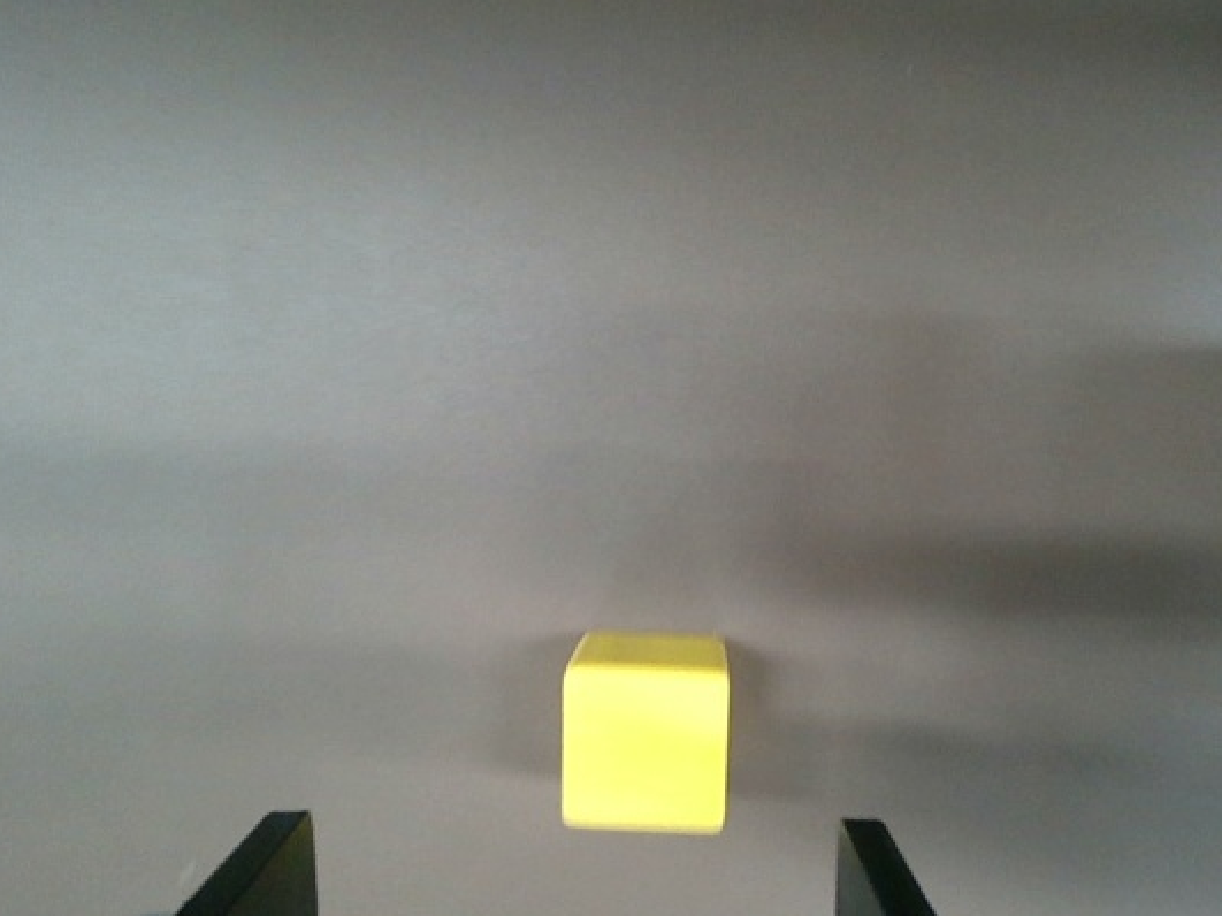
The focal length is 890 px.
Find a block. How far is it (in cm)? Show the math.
Position in the image: (645, 696)
Edge pixels: (562, 729), (725, 734)
Span in pixels = √((725 - 562)² + (734 - 729)²) = 163 px
Real span ≈ 4.9 cm
Depth = focal length · real span / span in pixels = 890 · 4.9 / 163 = 26.8 cm
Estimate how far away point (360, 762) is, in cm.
32.6
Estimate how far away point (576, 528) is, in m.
0.31
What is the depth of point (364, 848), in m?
0.33
